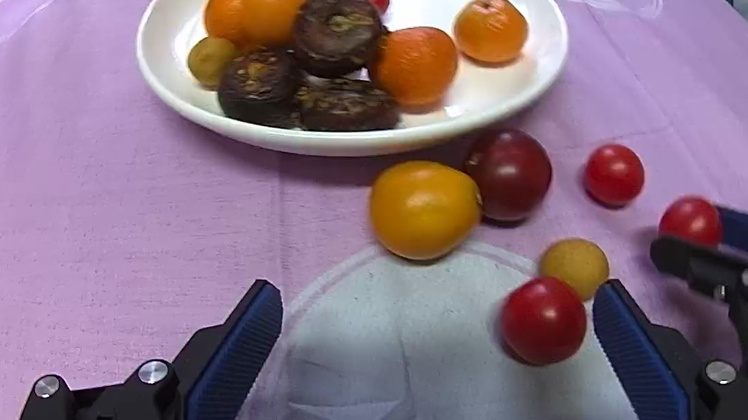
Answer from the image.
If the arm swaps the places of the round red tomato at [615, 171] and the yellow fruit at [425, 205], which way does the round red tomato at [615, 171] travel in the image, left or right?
Left.

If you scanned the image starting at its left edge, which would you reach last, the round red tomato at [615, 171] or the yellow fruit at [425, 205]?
The round red tomato.

